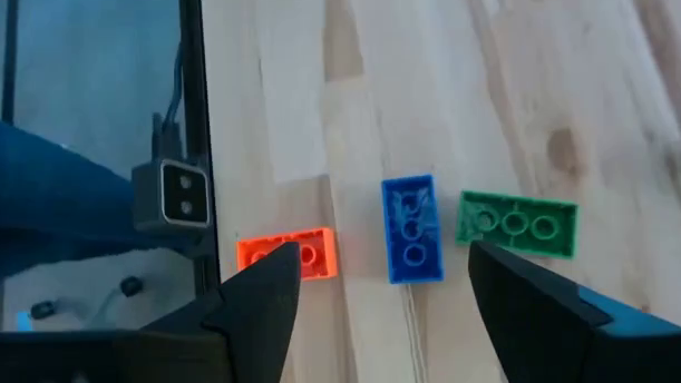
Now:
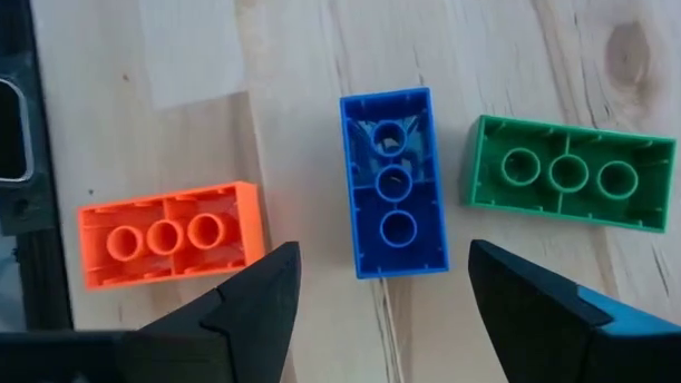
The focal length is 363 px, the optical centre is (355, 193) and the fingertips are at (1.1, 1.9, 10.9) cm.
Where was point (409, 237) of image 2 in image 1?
[421, 260]
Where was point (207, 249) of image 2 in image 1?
[306, 266]
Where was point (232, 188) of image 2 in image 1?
[321, 231]
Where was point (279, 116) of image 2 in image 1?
[346, 190]
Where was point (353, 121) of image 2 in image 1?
[390, 193]
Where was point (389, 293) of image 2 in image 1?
[412, 296]
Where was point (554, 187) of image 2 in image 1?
[506, 231]
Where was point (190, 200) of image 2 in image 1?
[297, 238]
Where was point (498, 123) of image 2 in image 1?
[471, 194]
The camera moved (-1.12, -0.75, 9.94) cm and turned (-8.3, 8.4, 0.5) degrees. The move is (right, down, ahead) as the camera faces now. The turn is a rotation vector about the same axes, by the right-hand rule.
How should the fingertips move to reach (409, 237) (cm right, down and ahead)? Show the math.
In image 1: (421, 260)
Lens distortion: small
With the camera's turn undone = (421, 260) rotated by (8.3, -8.4, -0.5) degrees = (367, 206)
Disparity in x = 367 - 409 = -42 px
Pixels from centre = 367 - 355 = 12 px
Depth = (focal length × move right - pixels from centre × move ahead) / disparity = (363 × (-1.12) - 12 × 9.94) / (-42) = (-406.56 - 119.28) / (-42) = -525.84 / (-42) = 12.5 cm
Right of the camera = (x - centre x) × depth / focal length = (409 - 355) × 12.5 / 363 = 1.9 cm
Down from the camera = (y - centre y) × depth / focal length = (237 - 193) × 12.5 / 363 = 1.5 cm
From the fingertips = (right, down, depth) - fingertips = (1.9, 1.5, 12.5) - (1.1, 1.9, 10.9) = (0.8, -0.4, 1.6) cm
Between the fingers? no
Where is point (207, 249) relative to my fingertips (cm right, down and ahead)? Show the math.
In image 1: (306, 266)
Lens distortion: small
With the camera's turn undone = (306, 266) rotated by (8.3, -8.4, -0.5) degrees = (252, 214)
Disparity in x = 252 - 207 = 45 px
Pixels from centre = 252 - 355 = -103 px
Depth = (focal length × move right - pixels from centre × move ahead) / disparity = (363 × (-1.12) - (-103) × 9.94) / 45 = (-406.56 - (-1023.82)) / 45 = 617.26 / 45 = 13.7 cm
Right of the camera = (x - centre x) × depth / focal length = (207 - 355) × 13.7 / 363 = -5.6 cm
Down from the camera = (y - centre y) × depth / focal length = (249 - 193) × 13.7 / 363 = 2.1 cm
From the fingertips = (right, down, depth) - fingertips = (-5.6, 2.1, 13.7) - (1.1, 1.9, 10.9) = (-6.7, 0.2, 2.8) cm
Between the fingers? no
